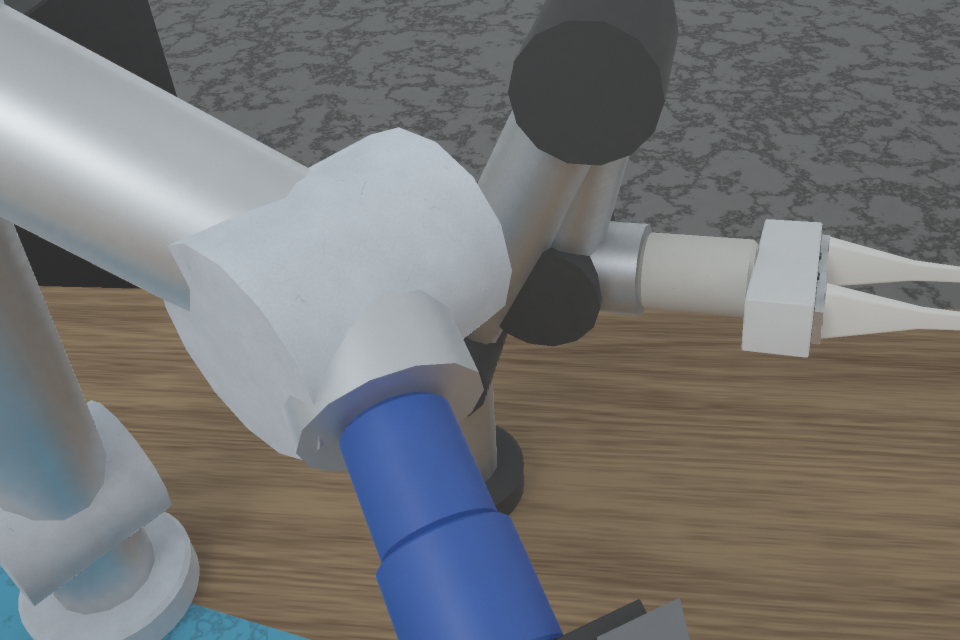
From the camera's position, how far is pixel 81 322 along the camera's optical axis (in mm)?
1022

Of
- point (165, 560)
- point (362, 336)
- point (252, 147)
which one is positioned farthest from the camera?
point (165, 560)

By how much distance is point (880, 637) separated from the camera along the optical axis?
0.67m

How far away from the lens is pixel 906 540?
73.5 centimetres

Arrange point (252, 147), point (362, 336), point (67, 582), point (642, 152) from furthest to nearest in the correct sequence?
point (642, 152) → point (67, 582) → point (252, 147) → point (362, 336)

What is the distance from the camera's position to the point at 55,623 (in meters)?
0.68

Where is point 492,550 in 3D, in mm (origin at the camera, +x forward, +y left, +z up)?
(300, -4, -81)

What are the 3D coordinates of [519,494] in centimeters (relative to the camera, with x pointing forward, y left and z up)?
(77.7, -3.6, -15.8)

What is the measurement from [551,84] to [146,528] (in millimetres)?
526

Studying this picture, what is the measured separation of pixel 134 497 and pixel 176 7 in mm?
4399

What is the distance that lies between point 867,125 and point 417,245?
321.0cm

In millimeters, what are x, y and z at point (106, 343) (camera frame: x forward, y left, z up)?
(990, 431, -27)

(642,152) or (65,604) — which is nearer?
(65,604)

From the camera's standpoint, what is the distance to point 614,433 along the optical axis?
0.84 m

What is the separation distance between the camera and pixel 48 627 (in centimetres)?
67.6

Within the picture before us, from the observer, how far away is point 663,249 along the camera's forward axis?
1.952 feet

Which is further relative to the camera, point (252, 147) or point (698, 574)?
point (698, 574)

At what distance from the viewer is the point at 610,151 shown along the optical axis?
1.611ft

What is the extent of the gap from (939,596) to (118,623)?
65.5 centimetres

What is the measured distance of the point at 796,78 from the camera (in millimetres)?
3456

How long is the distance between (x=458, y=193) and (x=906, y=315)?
1.049ft

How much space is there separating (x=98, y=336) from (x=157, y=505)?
413 millimetres
